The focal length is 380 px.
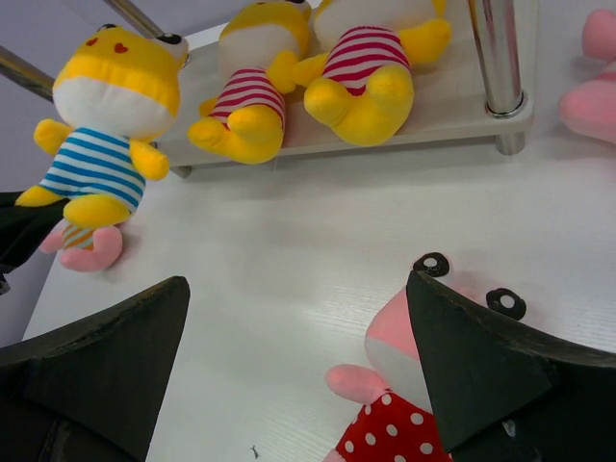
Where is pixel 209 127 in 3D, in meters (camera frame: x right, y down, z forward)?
(-0.099, -0.104, 0.372)

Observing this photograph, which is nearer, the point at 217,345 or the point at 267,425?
the point at 267,425

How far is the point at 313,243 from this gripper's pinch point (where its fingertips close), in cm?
28.3

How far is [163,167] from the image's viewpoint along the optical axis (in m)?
0.34

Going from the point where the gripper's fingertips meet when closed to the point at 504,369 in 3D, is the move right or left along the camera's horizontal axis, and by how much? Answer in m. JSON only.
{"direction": "right", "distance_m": 0.044}

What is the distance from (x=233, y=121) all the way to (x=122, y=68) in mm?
101

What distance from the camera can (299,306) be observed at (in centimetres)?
41.3

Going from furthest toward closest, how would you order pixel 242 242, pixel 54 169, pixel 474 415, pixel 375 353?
pixel 242 242
pixel 54 169
pixel 375 353
pixel 474 415

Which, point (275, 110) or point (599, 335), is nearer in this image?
point (599, 335)

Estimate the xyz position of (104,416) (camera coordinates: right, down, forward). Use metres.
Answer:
(-0.048, 0.043, 0.088)

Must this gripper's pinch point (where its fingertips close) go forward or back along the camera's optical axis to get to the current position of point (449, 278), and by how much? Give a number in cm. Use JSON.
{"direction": "forward", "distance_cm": 14.3}

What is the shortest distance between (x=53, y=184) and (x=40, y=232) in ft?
0.17

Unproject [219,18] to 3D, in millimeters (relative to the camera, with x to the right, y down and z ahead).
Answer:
(-168, -403, 706)

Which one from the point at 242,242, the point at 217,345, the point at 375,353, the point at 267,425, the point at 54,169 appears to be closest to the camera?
the point at 375,353

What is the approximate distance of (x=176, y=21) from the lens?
73.4cm

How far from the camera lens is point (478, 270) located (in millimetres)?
333

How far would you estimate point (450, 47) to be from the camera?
348mm

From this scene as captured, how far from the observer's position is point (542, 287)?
0.996 feet

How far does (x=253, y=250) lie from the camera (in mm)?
475

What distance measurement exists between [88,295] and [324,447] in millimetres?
482

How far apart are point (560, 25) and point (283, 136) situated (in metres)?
0.30

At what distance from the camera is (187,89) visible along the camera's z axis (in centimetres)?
55.9

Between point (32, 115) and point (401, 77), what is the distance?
748mm

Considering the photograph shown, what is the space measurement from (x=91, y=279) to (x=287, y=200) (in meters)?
0.39

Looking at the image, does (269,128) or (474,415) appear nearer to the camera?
(474,415)

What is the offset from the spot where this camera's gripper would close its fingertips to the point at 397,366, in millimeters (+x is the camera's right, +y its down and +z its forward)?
(65, 71, 109)

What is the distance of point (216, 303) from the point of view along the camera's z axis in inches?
18.73
